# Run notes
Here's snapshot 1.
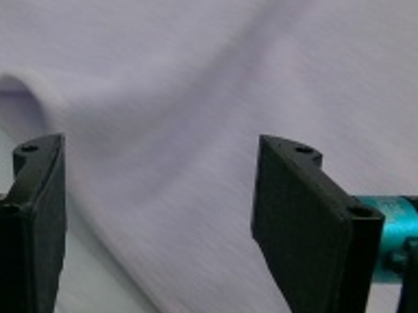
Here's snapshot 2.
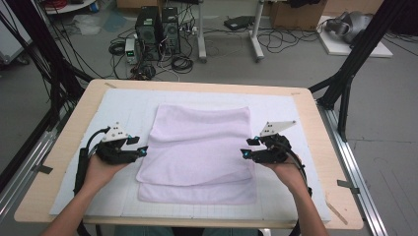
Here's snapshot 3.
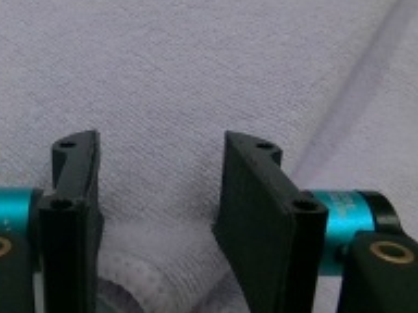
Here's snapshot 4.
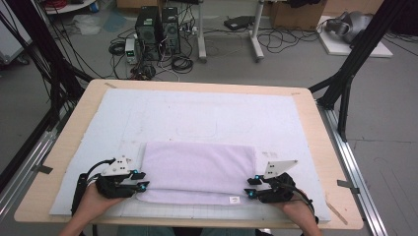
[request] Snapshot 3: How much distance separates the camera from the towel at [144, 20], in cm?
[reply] 13.0 cm
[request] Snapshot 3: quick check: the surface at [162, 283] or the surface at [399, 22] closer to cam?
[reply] the surface at [162, 283]
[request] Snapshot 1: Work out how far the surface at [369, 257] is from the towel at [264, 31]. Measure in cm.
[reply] 17.3 cm
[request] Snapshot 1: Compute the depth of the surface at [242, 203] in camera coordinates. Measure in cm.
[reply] 18.0 cm
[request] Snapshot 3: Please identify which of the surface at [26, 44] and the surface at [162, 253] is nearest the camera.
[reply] the surface at [162, 253]
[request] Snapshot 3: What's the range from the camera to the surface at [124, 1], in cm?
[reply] 13.3 cm
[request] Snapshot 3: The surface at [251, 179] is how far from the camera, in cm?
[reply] 8.5 cm
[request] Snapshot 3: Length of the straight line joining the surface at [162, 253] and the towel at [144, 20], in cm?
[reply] 6.9 cm
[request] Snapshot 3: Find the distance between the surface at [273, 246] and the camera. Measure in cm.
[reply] 7.6 cm
